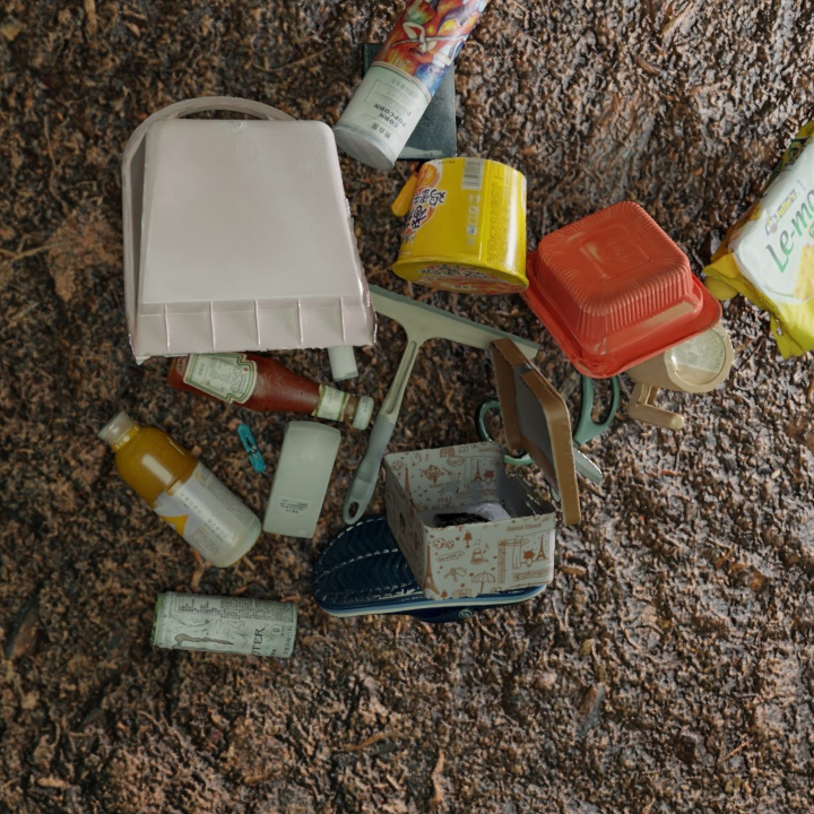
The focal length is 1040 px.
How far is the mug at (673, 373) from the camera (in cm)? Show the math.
Edge pixels: (625, 410), (733, 354)
Actual span ≈ 13.1 cm
Apparent span = sqrt((733 - 625)^2 + (410 - 354)^2) = 122 px
Depth = focal length * actual span / apparent span = 1040 * 13.1 / 122 = 111.7 cm
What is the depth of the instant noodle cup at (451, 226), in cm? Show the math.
Edge pixels: (459, 157), (459, 292)
Actual span ≈ 13.6 cm
Apparent span = 292 - 157 = 135 px
Depth = focal length * actual span / apparent span = 1040 * 13.6 / 135 = 104.8 cm
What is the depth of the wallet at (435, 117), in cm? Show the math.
Edge pixels: (363, 43), (455, 155)
Actual span ≈ 14.8 cm
Apparent span = sqrt((455 - 363)^2 + (155 - 43)^2) = 145 px
Depth = focal length * actual span / apparent span = 1040 * 14.8 / 145 = 106.2 cm
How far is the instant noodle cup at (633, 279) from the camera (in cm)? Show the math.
Edge pixels: (568, 224), (658, 354)
Actual span ≈ 16.1 cm
Apparent span = sqrt((658 - 568)^2 + (354 - 224)^2) = 158 px
Depth = focal length * actual span / apparent span = 1040 * 16.1 / 158 = 106.0 cm
